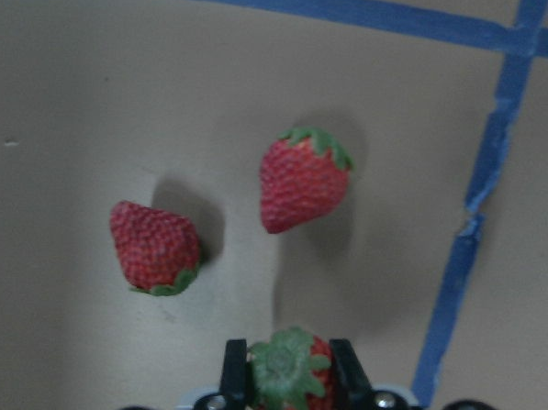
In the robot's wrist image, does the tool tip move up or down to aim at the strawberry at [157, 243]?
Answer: up
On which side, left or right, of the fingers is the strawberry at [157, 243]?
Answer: left
